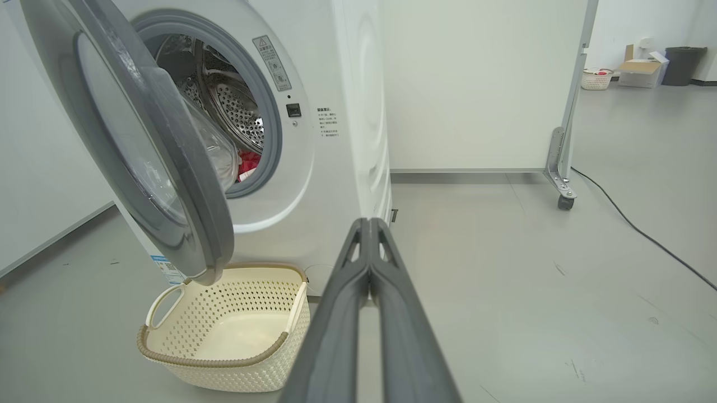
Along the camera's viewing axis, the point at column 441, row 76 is 85.3 cm out.
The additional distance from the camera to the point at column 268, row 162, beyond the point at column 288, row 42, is 12.5 cm.
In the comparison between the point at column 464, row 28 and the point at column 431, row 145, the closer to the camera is the point at column 464, row 28.
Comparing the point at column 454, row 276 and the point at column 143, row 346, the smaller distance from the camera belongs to the point at column 143, row 346.
